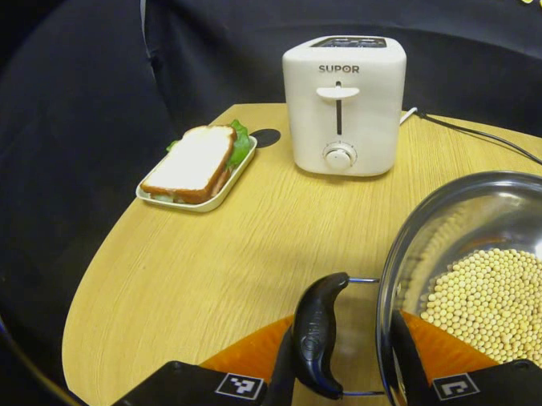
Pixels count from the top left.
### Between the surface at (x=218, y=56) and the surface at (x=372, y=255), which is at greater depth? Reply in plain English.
The surface at (x=218, y=56), by depth.

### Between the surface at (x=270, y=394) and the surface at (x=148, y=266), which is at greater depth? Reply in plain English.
The surface at (x=148, y=266), by depth.

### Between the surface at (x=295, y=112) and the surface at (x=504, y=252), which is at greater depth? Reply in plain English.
The surface at (x=295, y=112), by depth.

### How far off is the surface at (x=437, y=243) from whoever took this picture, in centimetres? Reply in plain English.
Around 15.8 centimetres.

